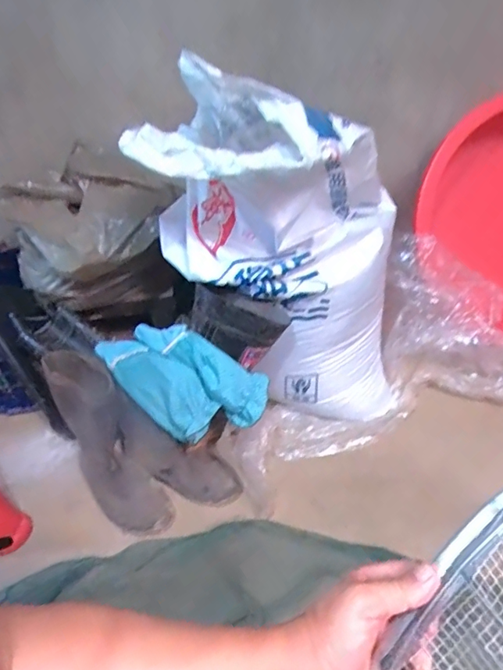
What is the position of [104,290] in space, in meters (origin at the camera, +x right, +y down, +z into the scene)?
(-0.316, -0.096, 1.022)

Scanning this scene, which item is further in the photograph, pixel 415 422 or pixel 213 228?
pixel 415 422

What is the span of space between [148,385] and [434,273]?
0.642 m

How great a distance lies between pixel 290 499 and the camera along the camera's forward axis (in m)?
0.900

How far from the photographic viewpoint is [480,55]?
1.119 meters

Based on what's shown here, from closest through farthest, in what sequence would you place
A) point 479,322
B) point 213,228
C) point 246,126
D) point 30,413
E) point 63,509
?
point 246,126 < point 213,228 < point 63,509 < point 479,322 < point 30,413

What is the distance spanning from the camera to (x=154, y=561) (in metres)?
0.792

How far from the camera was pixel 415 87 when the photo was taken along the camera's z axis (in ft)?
3.774

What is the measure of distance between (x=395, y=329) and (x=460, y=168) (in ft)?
1.269

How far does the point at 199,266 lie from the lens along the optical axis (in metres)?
0.832

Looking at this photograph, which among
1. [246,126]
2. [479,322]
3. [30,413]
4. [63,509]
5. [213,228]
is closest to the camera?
[246,126]

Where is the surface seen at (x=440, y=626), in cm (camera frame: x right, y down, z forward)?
(12.7, 19.5, 31.8)

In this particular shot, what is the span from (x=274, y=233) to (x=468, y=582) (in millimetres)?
567

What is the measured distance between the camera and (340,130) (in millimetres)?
653

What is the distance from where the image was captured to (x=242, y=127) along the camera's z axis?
68.5 centimetres

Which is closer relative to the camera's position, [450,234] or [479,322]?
[479,322]

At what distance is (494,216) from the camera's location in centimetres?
114.1

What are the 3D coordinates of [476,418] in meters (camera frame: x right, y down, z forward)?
(0.472, 0.175, 1.001)

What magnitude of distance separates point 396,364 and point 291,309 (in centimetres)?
35.7

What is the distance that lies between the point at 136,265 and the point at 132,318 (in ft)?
0.617

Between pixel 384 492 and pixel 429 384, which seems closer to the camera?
pixel 384 492

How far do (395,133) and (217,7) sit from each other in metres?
0.521

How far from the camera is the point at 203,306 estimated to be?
0.792m
